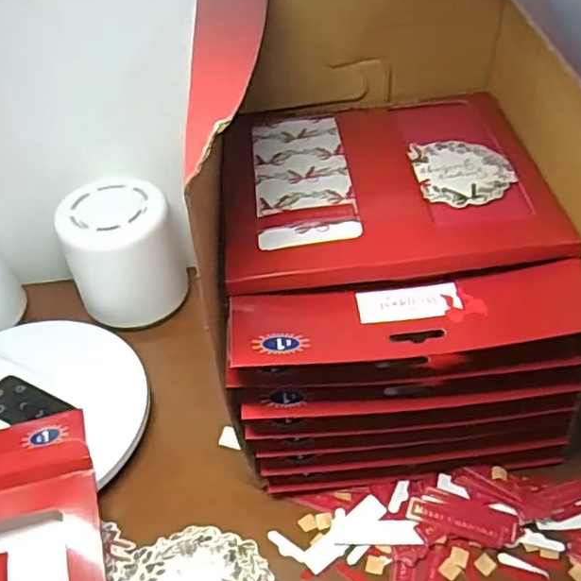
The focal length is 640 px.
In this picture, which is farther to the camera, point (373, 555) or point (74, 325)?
point (74, 325)

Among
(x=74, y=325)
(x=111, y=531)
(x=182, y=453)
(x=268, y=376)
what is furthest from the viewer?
(x=74, y=325)

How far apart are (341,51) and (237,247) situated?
0.585 feet

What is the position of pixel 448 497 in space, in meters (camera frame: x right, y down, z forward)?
(0.098, 0.129, 0.384)

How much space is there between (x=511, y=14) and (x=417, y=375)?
0.257 metres

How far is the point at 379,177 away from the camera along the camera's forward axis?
392mm

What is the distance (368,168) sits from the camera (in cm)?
39.9

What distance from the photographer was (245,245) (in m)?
0.362

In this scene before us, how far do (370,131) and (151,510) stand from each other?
0.938ft

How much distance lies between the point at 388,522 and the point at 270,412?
0.107 m

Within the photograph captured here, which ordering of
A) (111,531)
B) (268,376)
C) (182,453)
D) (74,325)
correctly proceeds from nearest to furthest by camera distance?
(268,376) < (111,531) < (182,453) < (74,325)

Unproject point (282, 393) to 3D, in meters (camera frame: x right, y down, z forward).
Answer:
(-0.004, 0.057, 0.349)

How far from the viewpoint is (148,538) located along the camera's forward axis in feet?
1.247

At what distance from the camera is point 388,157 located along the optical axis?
40.9cm

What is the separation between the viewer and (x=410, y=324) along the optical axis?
337mm

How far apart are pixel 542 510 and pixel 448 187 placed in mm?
206

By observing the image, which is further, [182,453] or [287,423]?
[182,453]

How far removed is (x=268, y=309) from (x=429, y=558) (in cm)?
17.6

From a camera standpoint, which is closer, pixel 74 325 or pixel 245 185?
pixel 245 185

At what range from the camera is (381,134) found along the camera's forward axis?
0.434m

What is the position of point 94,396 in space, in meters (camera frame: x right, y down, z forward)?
(-0.135, 0.074, 0.436)

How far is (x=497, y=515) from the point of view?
374 millimetres

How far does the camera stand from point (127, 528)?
15.15 inches
